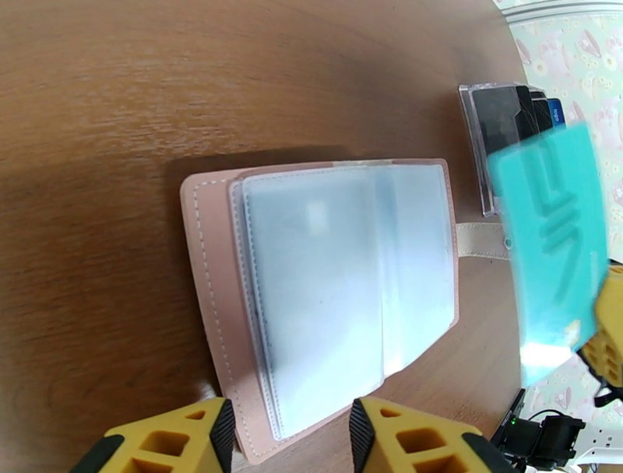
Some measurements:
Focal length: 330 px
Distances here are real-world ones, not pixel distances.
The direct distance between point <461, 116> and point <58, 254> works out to 24.2 centimetres.
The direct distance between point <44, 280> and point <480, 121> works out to 26.9 centimetres.
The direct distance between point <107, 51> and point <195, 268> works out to 7.2 centimetres.
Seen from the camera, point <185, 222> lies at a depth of 8.7 centimetres.
